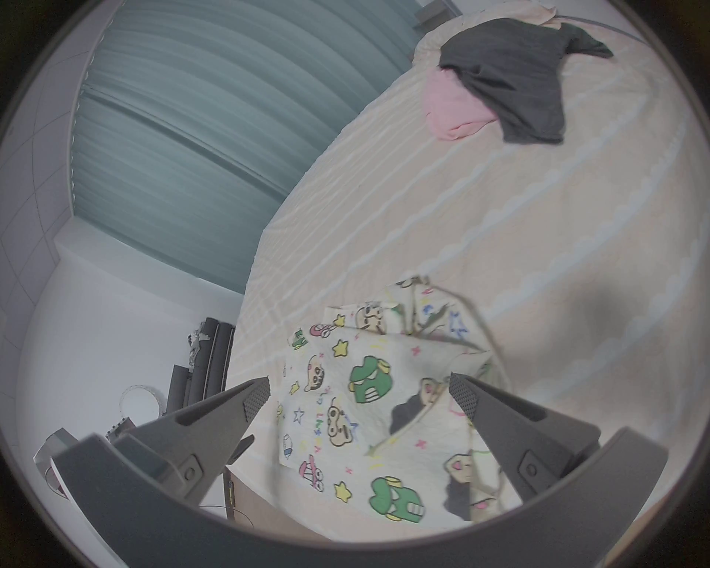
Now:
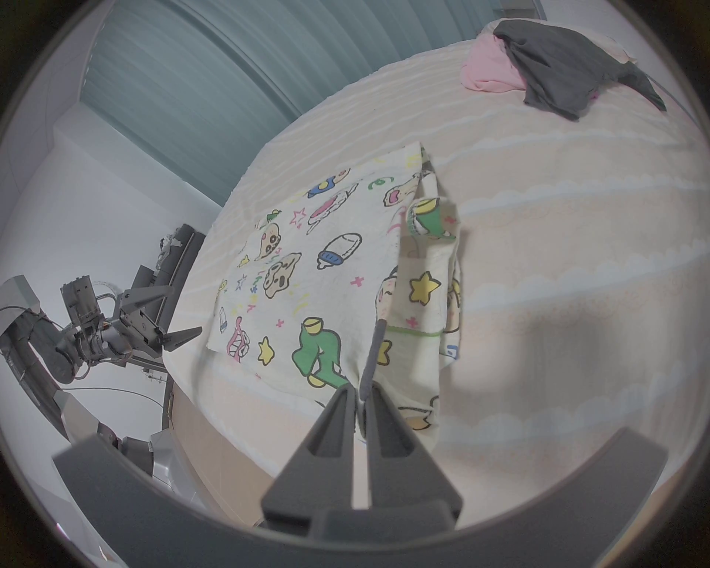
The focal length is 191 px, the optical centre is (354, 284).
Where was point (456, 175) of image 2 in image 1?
[477, 267]
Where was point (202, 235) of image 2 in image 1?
[228, 326]
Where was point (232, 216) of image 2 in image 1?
[256, 315]
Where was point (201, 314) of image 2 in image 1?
[260, 422]
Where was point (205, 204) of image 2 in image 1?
[222, 294]
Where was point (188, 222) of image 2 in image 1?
[211, 315]
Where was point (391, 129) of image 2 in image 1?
[389, 212]
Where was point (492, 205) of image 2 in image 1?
[521, 297]
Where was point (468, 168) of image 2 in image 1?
[486, 255]
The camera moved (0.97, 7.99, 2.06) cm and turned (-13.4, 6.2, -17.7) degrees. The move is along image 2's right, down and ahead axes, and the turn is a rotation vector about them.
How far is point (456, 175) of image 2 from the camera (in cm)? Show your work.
In image 1: (477, 267)
Lens distortion: too large to triangulate
Estimated depth ≈ 15.0 cm
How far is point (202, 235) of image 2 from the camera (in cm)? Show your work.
In image 1: (228, 326)
Lens distortion: too large to triangulate
Estimated depth ≈ 181.1 cm
